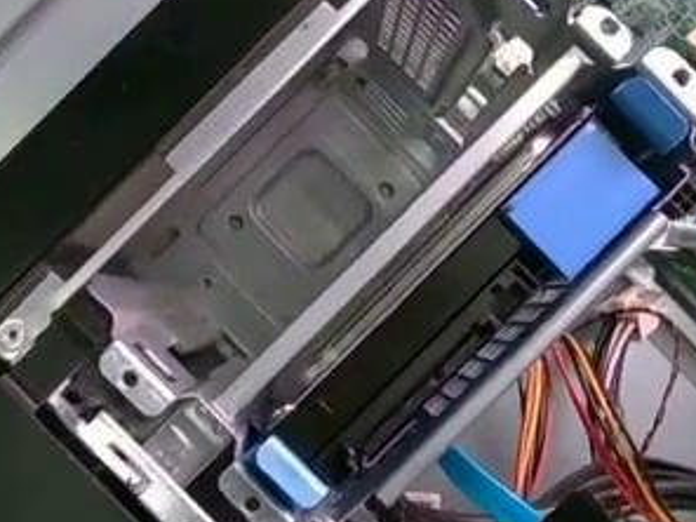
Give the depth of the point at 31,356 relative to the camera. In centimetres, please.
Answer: Somewhere near 18.0 centimetres.
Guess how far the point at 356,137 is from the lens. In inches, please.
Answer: Roughly 13.8 inches.
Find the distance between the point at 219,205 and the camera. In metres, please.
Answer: 0.348 metres.
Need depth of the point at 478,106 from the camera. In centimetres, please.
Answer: 30.1 centimetres.
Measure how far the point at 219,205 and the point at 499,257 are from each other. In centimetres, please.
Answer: ~17.0 centimetres
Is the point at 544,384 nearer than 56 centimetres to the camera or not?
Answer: yes
